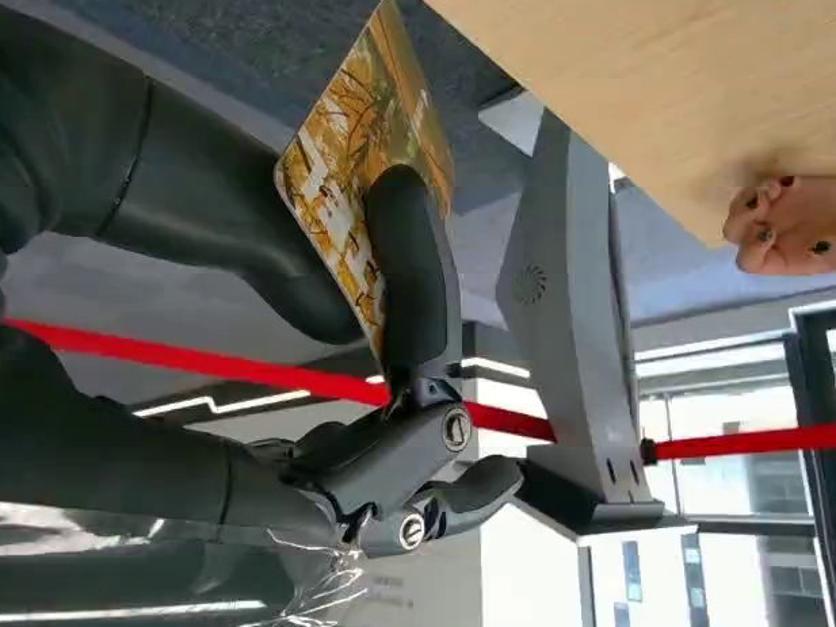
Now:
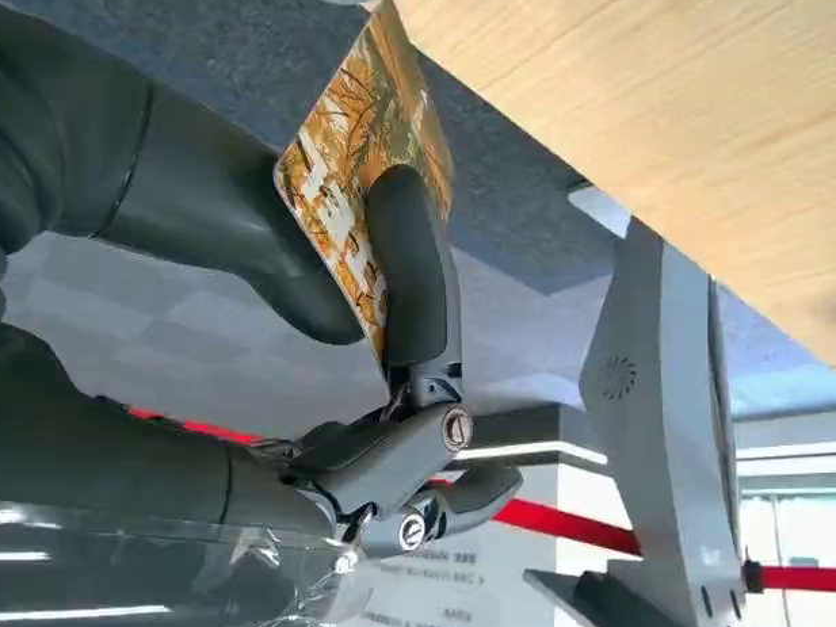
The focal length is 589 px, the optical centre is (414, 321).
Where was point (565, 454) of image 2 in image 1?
[482, 368]
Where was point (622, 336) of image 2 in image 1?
[533, 246]
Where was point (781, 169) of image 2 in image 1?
[663, 63]
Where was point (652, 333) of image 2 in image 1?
[559, 242]
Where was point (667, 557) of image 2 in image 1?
[577, 438]
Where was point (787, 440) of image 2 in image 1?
[677, 341]
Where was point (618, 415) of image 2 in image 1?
[531, 319]
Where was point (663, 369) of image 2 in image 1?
[570, 273]
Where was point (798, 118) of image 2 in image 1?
[676, 18]
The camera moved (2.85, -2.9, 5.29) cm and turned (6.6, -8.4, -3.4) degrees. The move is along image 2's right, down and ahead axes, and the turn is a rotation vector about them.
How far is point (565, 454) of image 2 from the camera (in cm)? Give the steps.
Match in image 1: (482, 368)
Lens distortion: small
Corrected for the turn = (482, 368) rotated by (-6.6, 8.4, 3.4) degrees = (568, 446)
Disparity in y = 446 − 454 = -8 px, too small to triangulate
Estimated depth ≈ 309.4 cm
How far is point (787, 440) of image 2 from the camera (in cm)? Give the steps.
Match in image 1: (677, 341)
Lens distortion: small
Corrected for the turn = (677, 341) rotated by (-6.6, 8.4, 3.4) degrees = (789, 434)
Disparity in y = 434 − 440 = -6 px, too small to triangulate
Estimated depth ≈ 295.8 cm
